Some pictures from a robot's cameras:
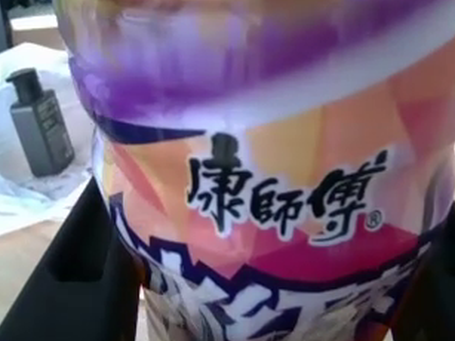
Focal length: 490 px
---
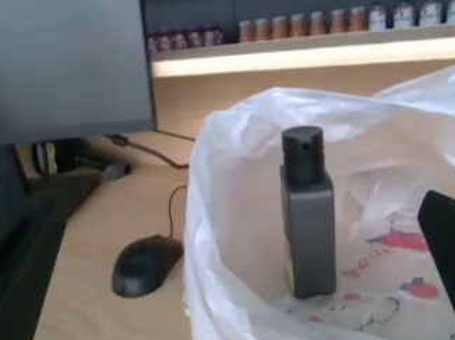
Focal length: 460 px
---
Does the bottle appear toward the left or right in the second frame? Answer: right
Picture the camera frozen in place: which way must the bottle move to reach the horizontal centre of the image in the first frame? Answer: right
